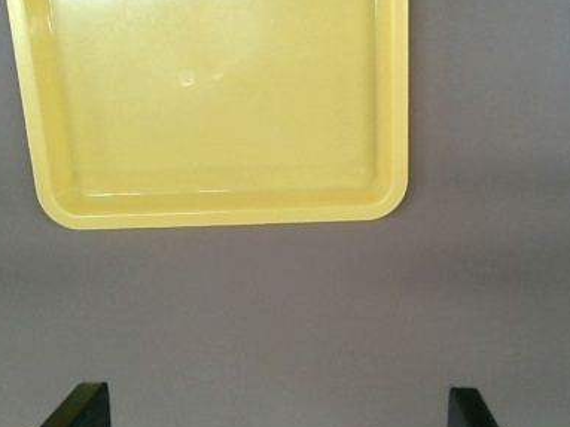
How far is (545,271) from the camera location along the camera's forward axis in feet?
1.821

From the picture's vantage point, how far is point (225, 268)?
0.573 meters

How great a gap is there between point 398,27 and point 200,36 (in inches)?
6.88

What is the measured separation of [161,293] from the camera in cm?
58.5

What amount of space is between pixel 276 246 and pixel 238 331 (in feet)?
0.324

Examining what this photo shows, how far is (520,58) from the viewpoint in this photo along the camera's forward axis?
0.500 metres

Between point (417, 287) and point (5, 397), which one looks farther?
point (5, 397)

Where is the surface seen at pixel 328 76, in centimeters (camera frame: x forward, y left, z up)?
(51.6, -3.9, 12.4)

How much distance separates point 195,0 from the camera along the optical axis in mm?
504

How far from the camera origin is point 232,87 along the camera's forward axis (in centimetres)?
52.3

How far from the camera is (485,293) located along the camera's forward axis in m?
0.565

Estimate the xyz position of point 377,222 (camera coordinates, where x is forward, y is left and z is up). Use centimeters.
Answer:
(55.1, -8.9, -0.8)

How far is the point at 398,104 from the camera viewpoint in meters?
0.500

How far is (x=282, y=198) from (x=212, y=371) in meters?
0.201

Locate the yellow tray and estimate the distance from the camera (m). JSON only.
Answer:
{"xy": [207, 67], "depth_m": 0.520}

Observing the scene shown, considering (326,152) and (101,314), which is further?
(101,314)

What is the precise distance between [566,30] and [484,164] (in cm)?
13.9

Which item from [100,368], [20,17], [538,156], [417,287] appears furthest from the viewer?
[100,368]
